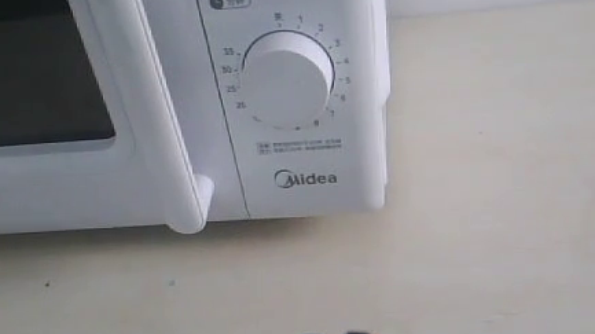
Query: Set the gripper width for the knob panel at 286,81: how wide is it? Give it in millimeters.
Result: 44
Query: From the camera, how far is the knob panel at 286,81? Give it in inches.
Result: 13.2
